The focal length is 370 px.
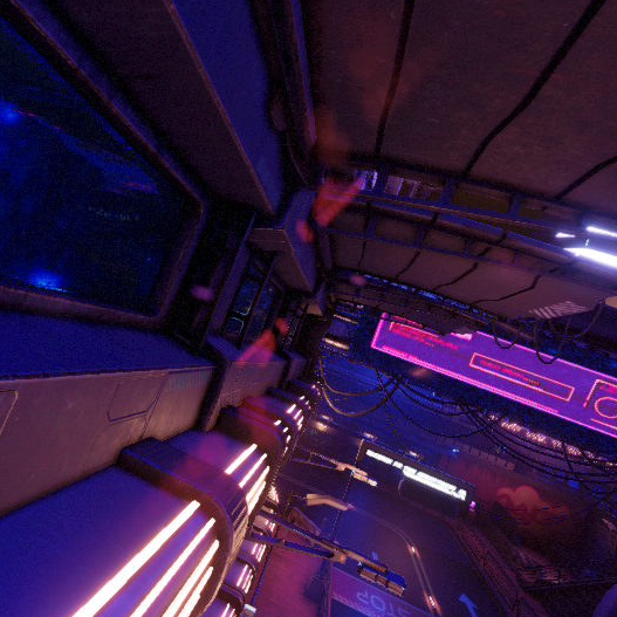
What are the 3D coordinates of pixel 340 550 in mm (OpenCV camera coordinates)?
(491, 3878, 6319)

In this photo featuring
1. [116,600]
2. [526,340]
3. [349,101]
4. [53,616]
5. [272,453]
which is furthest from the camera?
[526,340]

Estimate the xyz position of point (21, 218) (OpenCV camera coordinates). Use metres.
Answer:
(-1.59, -0.50, 1.97)

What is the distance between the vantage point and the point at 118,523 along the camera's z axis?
6.39ft

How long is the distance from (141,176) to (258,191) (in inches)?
40.1

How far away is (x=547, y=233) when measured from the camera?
47.8m

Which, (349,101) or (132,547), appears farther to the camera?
(349,101)

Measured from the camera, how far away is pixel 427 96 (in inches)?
107

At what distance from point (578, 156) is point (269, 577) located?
20.6 m

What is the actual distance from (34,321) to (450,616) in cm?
2683

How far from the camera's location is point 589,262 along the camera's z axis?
15.1 ft

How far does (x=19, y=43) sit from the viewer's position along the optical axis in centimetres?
163

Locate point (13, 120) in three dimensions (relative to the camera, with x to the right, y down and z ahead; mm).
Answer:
(-1463, -935, 1735)

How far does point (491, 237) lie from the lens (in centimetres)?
480

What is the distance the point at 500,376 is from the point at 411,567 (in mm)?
14738

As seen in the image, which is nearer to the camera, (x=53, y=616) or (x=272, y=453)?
(x=53, y=616)

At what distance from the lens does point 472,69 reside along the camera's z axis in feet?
7.83

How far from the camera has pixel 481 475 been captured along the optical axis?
39715mm

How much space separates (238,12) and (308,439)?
43.4 m

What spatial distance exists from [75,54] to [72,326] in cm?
150

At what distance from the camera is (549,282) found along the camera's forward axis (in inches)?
218

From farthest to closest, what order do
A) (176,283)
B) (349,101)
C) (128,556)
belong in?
(176,283), (349,101), (128,556)

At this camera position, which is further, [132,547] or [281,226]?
[281,226]
